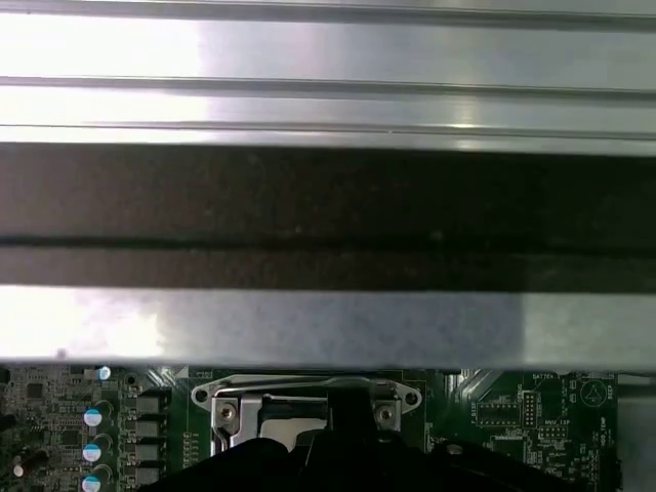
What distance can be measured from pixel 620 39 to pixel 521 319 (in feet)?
0.839

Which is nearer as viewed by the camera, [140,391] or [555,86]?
[140,391]

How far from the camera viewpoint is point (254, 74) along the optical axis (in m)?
0.208

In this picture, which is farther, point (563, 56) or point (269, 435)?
point (563, 56)

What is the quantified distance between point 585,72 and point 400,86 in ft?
0.324

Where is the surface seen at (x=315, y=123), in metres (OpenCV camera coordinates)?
(-0.006, -0.066, 0.212)

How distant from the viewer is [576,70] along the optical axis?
212 millimetres

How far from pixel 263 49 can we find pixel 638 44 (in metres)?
0.197

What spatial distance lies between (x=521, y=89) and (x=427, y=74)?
0.163 ft

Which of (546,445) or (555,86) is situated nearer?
(546,445)

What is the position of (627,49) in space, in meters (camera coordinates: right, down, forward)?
(0.159, -0.106, 0.213)

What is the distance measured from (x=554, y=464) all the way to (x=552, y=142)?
160 millimetres

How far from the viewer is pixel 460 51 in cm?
21.0

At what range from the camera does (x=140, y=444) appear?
174 mm

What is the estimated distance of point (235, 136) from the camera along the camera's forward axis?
0.703ft

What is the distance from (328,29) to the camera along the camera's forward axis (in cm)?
20.8

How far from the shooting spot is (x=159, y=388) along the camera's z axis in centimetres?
18.0

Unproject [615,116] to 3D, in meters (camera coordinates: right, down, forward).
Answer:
(0.155, -0.072, 0.215)

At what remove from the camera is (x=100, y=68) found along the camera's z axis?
207 millimetres

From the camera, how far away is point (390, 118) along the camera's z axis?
21.2 cm

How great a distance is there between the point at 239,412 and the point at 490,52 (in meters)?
0.216
